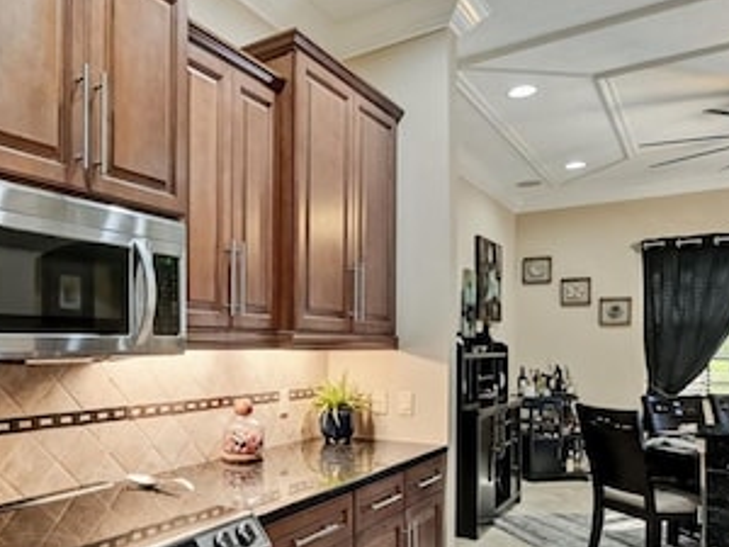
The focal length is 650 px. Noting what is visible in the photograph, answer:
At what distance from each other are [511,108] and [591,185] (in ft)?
8.73

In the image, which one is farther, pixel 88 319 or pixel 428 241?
pixel 428 241

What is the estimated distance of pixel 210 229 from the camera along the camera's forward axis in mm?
2244

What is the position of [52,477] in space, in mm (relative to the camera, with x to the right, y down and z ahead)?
(-976, 639, 1833)

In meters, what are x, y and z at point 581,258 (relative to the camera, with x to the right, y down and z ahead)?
(2.19, -0.10, 7.68)

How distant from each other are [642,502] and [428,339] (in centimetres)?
197

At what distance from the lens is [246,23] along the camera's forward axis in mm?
3078

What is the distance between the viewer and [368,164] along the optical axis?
124 inches

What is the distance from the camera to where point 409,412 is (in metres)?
3.28

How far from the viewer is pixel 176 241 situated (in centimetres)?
187

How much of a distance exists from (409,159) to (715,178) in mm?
4727

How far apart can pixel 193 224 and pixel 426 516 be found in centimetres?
171

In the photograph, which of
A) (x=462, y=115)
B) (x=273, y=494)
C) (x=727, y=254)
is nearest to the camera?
(x=273, y=494)

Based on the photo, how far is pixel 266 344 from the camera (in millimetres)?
2472

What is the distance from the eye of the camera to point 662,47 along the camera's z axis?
4225mm

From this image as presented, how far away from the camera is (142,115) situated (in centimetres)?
181

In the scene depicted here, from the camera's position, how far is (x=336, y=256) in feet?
9.35

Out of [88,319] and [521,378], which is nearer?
[88,319]

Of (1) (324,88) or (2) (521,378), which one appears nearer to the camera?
(1) (324,88)

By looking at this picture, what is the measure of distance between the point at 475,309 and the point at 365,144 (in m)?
3.46

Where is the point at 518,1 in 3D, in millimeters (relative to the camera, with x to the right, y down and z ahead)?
(679, -1282, 3556)

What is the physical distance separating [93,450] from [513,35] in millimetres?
3123

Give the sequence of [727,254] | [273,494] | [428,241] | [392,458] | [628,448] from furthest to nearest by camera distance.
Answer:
[727,254] → [628,448] → [428,241] → [392,458] → [273,494]
